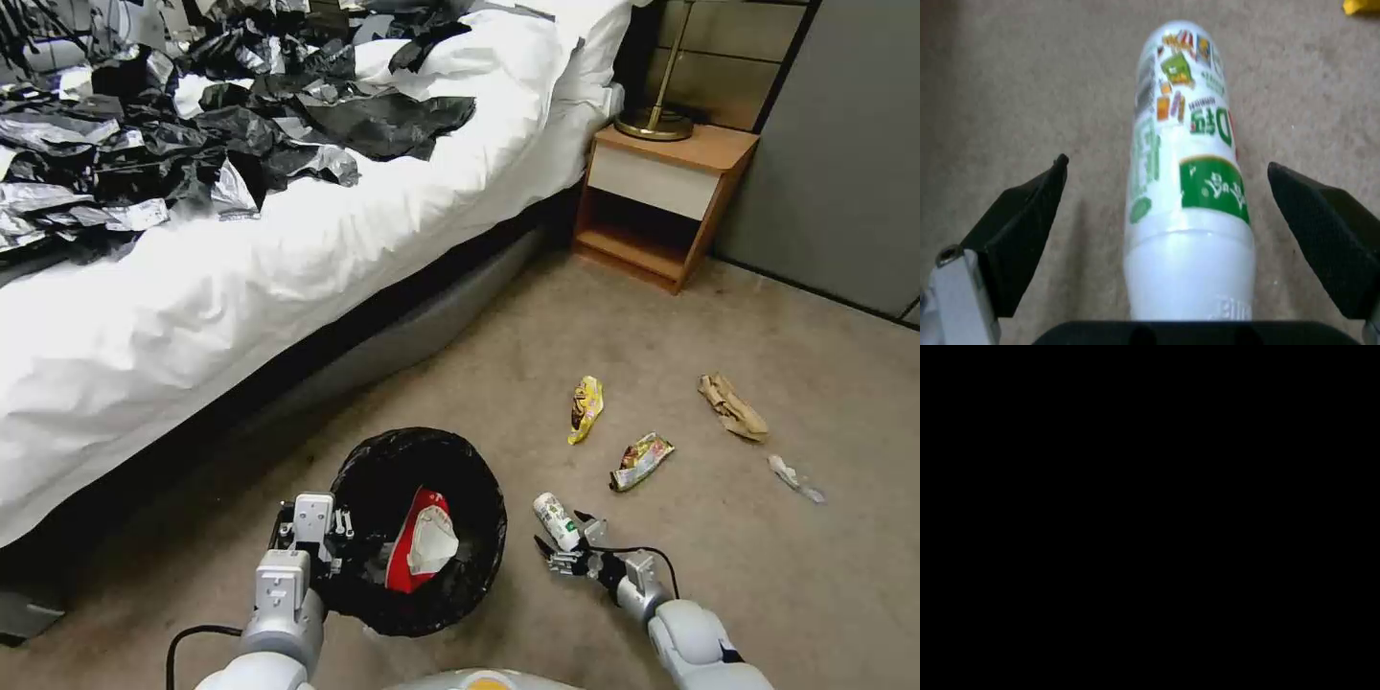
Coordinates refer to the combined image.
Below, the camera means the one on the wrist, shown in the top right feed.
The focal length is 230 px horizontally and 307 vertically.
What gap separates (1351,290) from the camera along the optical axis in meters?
0.075

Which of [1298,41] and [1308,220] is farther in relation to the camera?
[1298,41]

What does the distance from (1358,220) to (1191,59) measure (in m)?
0.086

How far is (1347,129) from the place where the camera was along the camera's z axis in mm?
156

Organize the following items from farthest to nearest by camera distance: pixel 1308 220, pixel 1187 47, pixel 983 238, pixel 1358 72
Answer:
1. pixel 1358 72
2. pixel 1187 47
3. pixel 1308 220
4. pixel 983 238

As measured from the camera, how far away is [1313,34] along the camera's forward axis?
184 millimetres

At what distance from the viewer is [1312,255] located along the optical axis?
0.093 meters

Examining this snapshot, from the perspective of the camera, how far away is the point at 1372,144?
0.151m

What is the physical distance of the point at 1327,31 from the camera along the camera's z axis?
18.3 cm

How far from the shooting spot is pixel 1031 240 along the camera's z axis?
8.7 centimetres

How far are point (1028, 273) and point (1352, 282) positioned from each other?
0.366ft

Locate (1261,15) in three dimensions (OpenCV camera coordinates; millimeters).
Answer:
(96, -100, 197)

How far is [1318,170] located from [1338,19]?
0.105m

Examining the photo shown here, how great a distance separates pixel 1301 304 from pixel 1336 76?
0.419 feet

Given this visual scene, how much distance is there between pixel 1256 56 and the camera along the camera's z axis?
0.186 meters

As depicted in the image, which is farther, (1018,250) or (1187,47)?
(1187,47)

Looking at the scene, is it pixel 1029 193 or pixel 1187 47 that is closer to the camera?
pixel 1029 193

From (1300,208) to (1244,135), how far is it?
0.245 feet

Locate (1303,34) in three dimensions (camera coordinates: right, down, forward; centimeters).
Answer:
(12.4, -8.3, 18.5)

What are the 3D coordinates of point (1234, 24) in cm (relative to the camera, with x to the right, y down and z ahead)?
(7.3, -9.5, 19.9)

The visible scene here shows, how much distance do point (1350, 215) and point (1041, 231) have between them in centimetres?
11.5

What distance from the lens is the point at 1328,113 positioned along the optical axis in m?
0.162

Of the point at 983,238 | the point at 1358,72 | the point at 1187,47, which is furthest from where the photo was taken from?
the point at 1358,72
